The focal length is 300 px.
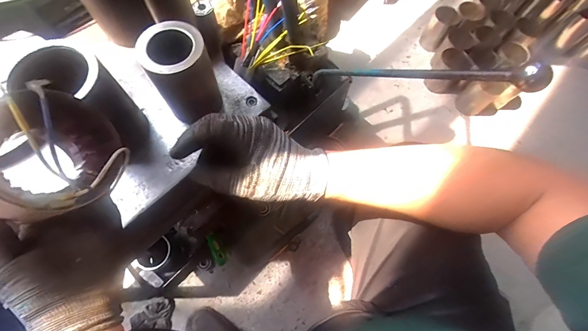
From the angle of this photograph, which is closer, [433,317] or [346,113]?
[433,317]

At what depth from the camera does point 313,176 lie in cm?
32.4

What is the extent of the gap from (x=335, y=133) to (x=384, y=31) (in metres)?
0.65

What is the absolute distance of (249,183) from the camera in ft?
0.97

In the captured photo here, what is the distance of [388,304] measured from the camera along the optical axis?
43.7 cm

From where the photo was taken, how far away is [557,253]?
279 millimetres

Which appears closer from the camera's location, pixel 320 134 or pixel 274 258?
pixel 274 258

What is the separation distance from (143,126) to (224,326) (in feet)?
1.86

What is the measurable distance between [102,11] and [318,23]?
0.77 metres

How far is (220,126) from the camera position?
0.28 m

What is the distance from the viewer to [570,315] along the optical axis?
0.943 feet

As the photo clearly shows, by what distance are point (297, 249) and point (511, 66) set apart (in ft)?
3.14

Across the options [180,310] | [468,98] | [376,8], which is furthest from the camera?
[376,8]

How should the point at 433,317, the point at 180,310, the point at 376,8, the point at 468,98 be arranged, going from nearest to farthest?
1. the point at 433,317
2. the point at 180,310
3. the point at 468,98
4. the point at 376,8

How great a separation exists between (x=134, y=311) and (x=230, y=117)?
2.484 ft

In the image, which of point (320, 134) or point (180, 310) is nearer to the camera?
point (180, 310)

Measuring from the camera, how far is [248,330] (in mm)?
788

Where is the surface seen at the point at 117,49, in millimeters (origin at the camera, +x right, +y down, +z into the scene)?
(-329, -215, 560)

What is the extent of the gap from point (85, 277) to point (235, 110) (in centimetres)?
32.7

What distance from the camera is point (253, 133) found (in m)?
0.29

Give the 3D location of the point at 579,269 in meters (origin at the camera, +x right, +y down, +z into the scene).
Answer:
(0.258, 0.094, 0.271)

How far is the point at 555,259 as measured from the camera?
0.924 feet

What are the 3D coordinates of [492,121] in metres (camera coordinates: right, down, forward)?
(0.728, -0.160, 1.102)
